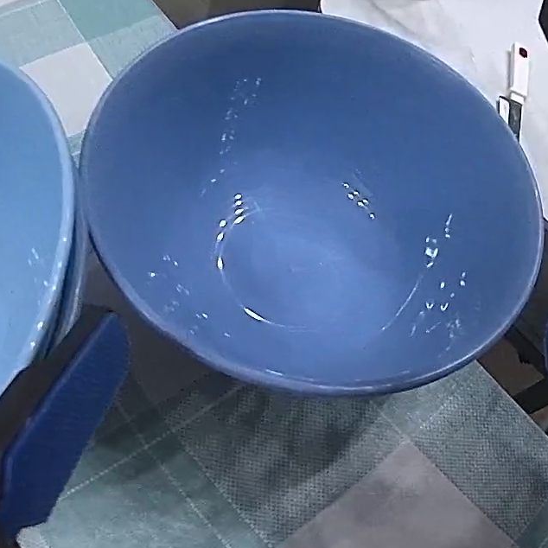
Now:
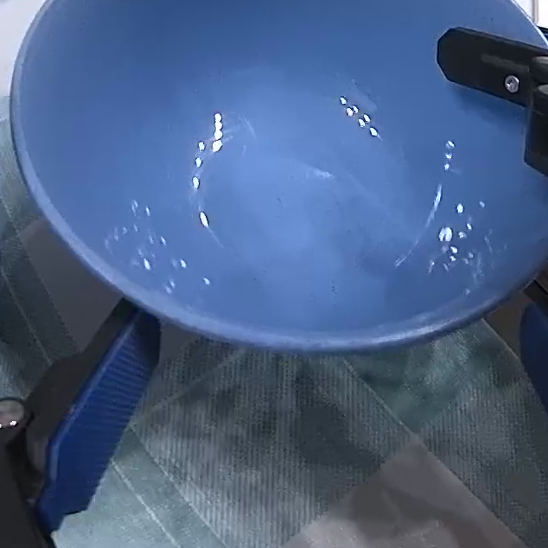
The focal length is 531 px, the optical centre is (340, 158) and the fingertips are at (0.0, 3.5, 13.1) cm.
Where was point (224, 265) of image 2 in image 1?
[240, 318]
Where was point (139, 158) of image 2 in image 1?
[173, 221]
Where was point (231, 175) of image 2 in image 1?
[248, 244]
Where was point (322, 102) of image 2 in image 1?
[327, 186]
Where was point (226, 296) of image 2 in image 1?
[242, 343]
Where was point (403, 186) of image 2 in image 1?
[394, 259]
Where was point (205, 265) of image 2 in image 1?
[224, 317]
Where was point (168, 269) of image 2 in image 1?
[192, 316]
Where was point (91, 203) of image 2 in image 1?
[136, 253]
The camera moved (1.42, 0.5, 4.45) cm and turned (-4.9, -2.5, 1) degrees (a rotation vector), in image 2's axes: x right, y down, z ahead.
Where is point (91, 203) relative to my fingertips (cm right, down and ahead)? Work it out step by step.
Same point in image 1: (136, 253)
Lens distortion: too large to triangulate
Estimated depth ≈ 13.2 cm
Right of the camera ≈ -6.7 cm
Down from the camera ≈ 1.2 cm
Offset = (right, down, depth) - fingertips = (-6.7, 1.2, 13.2) - (0.0, 3.5, 13.1) = (-6.7, -2.3, 0.1) cm
Between the fingers? no
